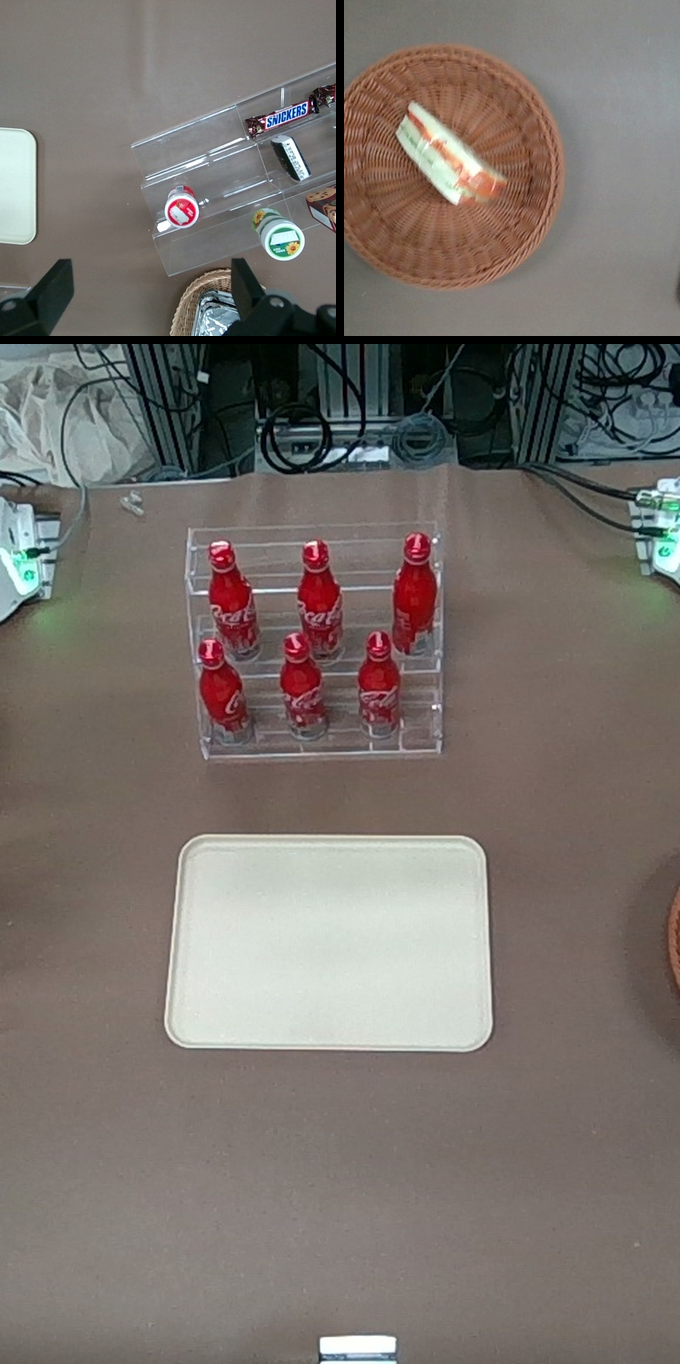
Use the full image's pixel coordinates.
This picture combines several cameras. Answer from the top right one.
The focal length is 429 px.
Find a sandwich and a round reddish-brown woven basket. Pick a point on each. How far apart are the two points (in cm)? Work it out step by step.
Sandwich: pixel (448, 156), depth ≈ 45.9 cm
Round reddish-brown woven basket: pixel (367, 207), depth ≈ 55.8 cm
Difference across the image ≈ 12.8 cm
Depth difference = 55.8 - 45.9 = 9.9 cm
Total distance = √(difference across the image² + depth difference²) = √(12.8² + 9.9²) = 16.2 cm
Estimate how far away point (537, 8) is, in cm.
52.3
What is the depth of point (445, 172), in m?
0.46
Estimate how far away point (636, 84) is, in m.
0.54
